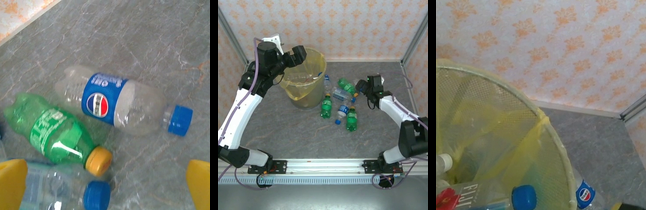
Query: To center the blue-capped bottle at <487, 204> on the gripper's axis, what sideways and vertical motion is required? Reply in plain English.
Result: Shift it 0.06 meters to the left and 0.19 meters down.
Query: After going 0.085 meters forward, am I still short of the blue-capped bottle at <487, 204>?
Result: yes
